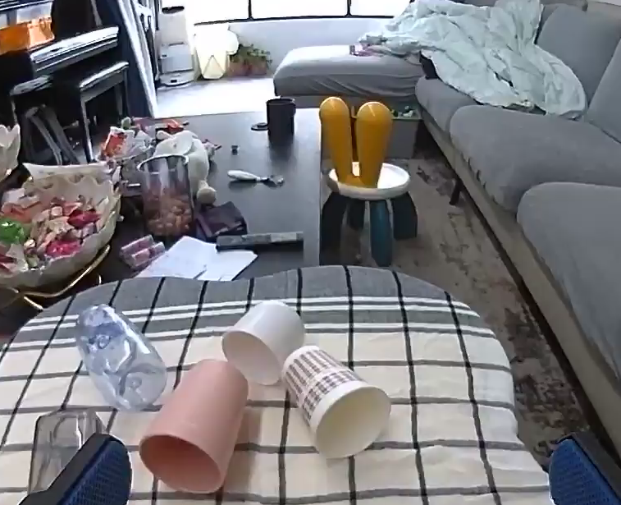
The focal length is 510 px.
Depth to the spot at (402, 364), please.
a: 0.50 metres
b: 2.18 metres
c: 0.82 metres
d: 1.34 metres
a
whats closer to the camera the spot at (117, 260) or the spot at (105, 49)
a: the spot at (105, 49)
b: the spot at (117, 260)
b
Tell which is farther away: the spot at (34, 245) or the spot at (471, 258).
a: the spot at (471, 258)
b: the spot at (34, 245)
a
Less than 0.6 metres between the lens and the spot at (244, 434)?
a: No
b: Yes
b
Tell me the distance from the viewpoint to the spot at (68, 41).
a: 1.46 metres
b: 2.36 metres
b
I want to know how far the spot at (117, 260) is from the spot at (68, 41).
a: 7.07 metres
b: 3.88 metres
c: 12.89 metres
d: 2.13 metres
d
